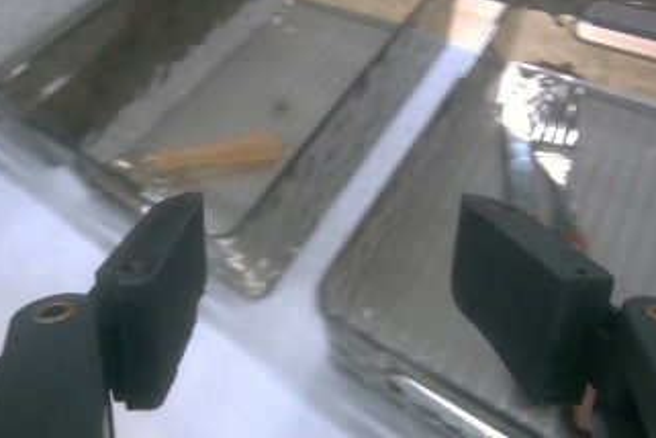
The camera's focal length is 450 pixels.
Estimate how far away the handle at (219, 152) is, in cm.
28.8
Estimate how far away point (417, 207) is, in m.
0.261
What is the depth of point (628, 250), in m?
0.237
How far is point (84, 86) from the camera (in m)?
0.264
